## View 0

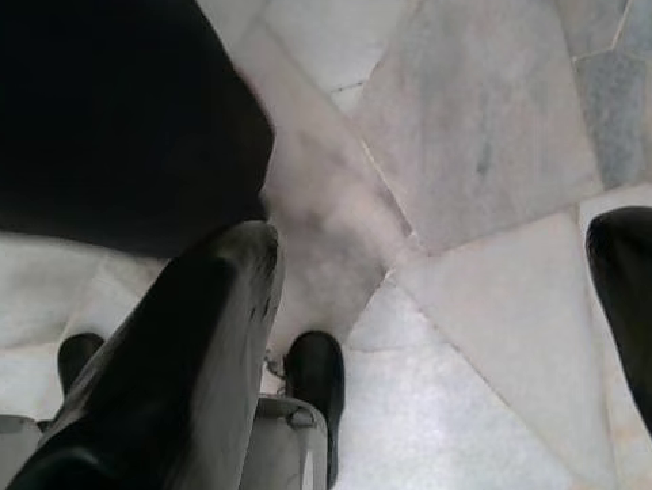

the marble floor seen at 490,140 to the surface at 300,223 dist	9 in
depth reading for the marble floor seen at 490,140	25 in
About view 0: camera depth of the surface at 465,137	25 in
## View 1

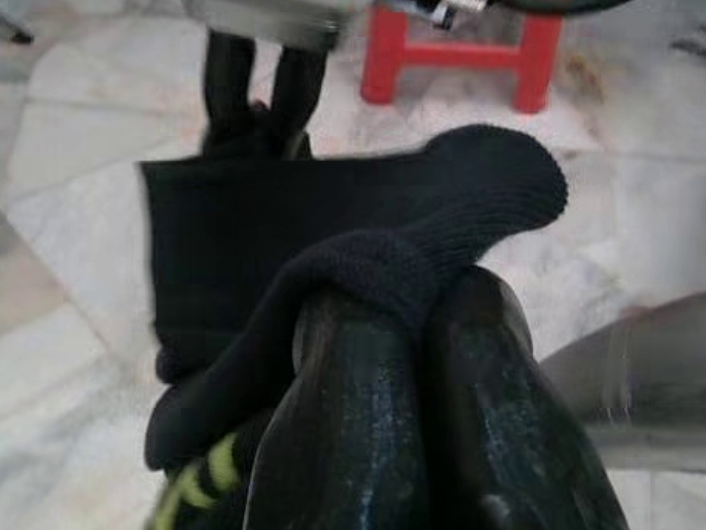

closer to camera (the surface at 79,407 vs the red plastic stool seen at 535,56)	the surface at 79,407
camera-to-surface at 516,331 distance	3 in
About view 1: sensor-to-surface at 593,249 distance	38 in
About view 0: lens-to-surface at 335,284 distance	25 in
